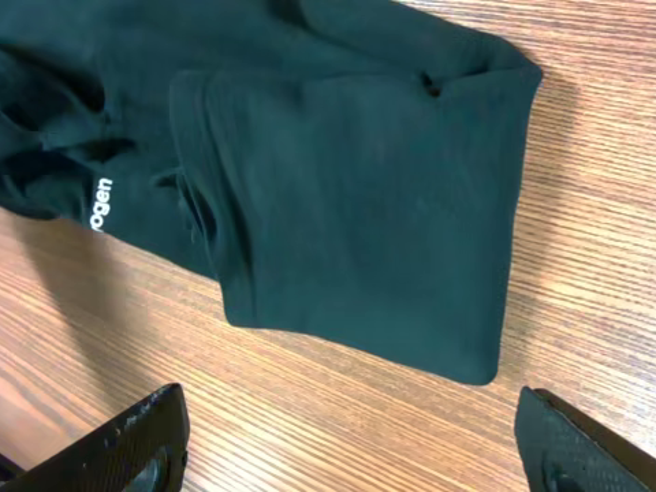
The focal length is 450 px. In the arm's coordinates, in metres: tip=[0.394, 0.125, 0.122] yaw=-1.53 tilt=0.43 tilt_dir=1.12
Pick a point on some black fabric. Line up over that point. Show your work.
Black fabric: at (279, 137)
Where the gripper would land: (462, 263)
Offset right in the picture ≈ -0.096 m
Offset up in the picture ≈ 0.056 m
Picture right, in the arm's axes = (cos(yaw), sin(yaw)) = (cos(-1.53), sin(-1.53)) = (0.041, -0.999)
Picture up, in the arm's axes = (-sin(yaw), cos(yaw)) = (0.999, 0.041)
Move = offset right × picture right + offset up × picture up = -0.096 × (0.041, -0.999) + 0.056 × (0.999, 0.041) = (0.052, 0.098) m
Target = tip + move = (0.394, 0.125) + (0.052, 0.098) = (0.446, 0.223) m
Length of the move = √(0.052² + 0.098²) = 0.111 m
Lined up already (within 0.02 m)? 0.111 ≥ 0.02, so no
